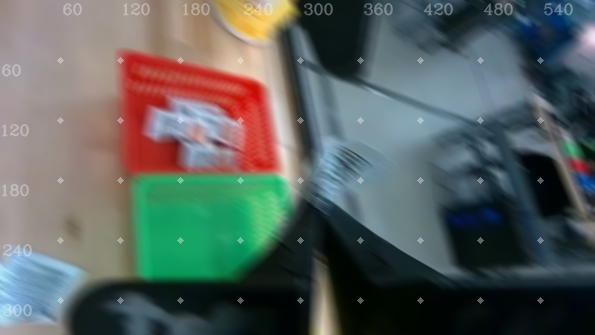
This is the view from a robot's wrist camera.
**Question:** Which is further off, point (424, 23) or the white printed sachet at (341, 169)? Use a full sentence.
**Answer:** As for point (424, 23) and the white printed sachet at (341, 169), the farther away is point (424, 23).

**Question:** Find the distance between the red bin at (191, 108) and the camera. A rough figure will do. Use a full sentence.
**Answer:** The red bin at (191, 108) has a depth from the camera of 1 ft.

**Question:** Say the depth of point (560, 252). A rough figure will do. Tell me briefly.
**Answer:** Point (560, 252) has a depth from the camera of 7 ft.

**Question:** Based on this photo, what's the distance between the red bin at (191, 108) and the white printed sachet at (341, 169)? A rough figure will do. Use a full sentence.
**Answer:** A string stretched from the red bin at (191, 108) to the white printed sachet at (341, 169) would measure 1 ft.

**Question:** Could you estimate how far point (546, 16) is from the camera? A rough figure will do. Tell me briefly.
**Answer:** The scene depth at point (546, 16) is 14 ft.

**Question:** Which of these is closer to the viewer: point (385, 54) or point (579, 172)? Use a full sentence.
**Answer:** Between point (385, 54) and point (579, 172), the one more in the foreground is point (579, 172).

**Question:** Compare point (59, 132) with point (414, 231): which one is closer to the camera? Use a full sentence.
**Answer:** Comparing how far point (59, 132) and point (414, 231) are from the camera, the nearer is point (59, 132).

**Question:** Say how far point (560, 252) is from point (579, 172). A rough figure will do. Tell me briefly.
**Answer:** As the crow flies, point (560, 252) to point (579, 172) is 2 ft.

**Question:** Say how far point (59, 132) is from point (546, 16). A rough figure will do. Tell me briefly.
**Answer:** Going straight from point (59, 132) to point (546, 16) covers 19 ft.

